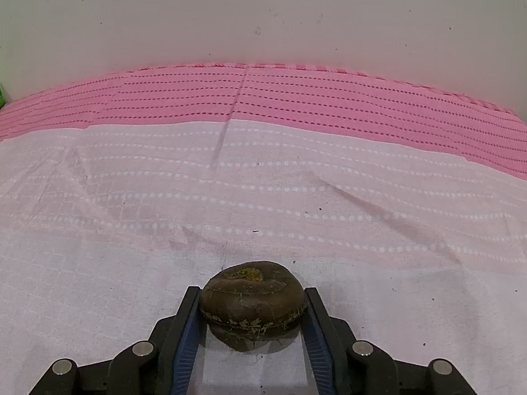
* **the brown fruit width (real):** 0.041 metres.
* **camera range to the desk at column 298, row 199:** 0.166 metres.
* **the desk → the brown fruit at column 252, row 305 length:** 0.087 metres.
